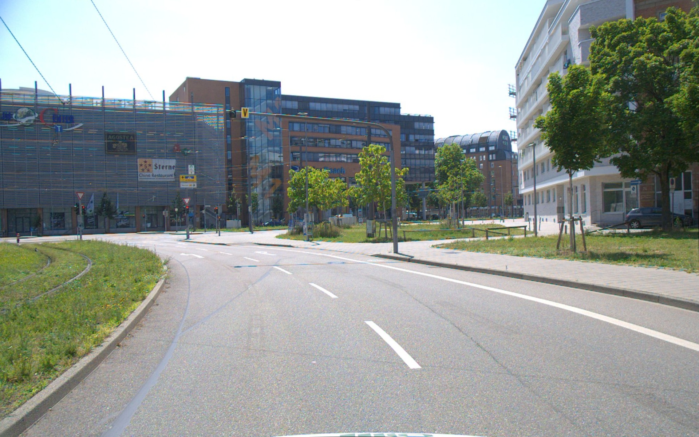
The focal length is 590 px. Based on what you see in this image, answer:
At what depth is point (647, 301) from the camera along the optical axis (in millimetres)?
10465

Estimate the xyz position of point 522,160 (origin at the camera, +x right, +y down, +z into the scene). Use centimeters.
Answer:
(2173, -677, 7648)

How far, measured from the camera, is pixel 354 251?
29.9 m

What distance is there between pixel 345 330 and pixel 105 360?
3.25m

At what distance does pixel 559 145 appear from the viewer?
19.6 meters

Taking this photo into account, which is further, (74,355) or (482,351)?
(482,351)

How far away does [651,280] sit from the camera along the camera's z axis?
12.4 metres

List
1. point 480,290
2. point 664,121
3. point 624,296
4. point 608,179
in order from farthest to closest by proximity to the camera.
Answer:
point 608,179 → point 664,121 → point 480,290 → point 624,296

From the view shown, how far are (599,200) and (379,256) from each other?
28031mm

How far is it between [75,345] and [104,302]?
14.0 feet

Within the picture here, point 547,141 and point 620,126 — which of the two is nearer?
point 547,141

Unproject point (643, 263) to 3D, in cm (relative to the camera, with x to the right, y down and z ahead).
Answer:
(770, 122, 1571)

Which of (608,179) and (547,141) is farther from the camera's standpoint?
(608,179)

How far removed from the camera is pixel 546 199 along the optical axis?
66392mm

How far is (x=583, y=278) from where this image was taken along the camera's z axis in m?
13.6

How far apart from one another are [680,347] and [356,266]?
1447 centimetres

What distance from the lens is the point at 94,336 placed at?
752 cm

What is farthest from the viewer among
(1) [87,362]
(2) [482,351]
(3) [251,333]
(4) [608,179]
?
(4) [608,179]

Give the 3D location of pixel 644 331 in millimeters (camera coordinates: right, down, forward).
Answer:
(3914, 1500, 7954)

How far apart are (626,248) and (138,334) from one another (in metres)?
18.1

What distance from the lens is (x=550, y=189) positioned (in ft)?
208

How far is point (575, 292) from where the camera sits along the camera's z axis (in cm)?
1214

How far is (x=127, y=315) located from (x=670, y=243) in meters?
20.2
